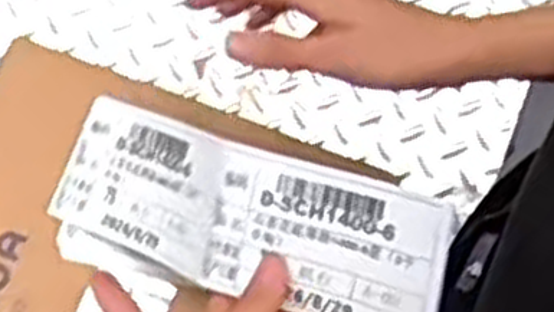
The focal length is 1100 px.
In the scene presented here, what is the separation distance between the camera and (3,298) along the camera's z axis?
644 mm

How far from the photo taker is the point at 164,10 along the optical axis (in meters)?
0.986

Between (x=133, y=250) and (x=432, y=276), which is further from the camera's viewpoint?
(x=133, y=250)

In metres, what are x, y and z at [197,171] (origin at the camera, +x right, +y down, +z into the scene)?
(-0.042, 0.008, 0.580)

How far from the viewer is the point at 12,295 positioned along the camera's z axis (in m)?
0.643

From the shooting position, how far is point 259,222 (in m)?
0.552

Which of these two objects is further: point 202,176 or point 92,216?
point 92,216

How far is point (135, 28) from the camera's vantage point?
39.05 inches

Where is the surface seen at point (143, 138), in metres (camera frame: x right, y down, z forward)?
(-0.076, -0.010, 0.626)

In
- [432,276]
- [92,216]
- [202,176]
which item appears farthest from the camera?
[92,216]

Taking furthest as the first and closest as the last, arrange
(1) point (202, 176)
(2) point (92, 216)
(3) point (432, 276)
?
1. (2) point (92, 216)
2. (1) point (202, 176)
3. (3) point (432, 276)

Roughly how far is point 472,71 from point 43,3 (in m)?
0.555

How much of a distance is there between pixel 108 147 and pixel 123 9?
1.232 ft

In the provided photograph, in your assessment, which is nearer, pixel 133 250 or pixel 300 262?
pixel 300 262

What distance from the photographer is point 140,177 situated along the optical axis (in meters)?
0.620

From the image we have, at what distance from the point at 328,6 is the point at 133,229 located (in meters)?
0.172

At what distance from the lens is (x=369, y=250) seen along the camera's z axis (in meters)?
0.530

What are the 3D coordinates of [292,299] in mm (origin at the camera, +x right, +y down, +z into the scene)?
(8, 72, 550)

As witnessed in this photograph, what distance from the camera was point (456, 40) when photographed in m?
0.535

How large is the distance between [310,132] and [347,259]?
45.7 cm

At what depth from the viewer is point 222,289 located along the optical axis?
0.566 meters

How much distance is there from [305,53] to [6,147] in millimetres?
218

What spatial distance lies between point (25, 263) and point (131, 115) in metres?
0.107
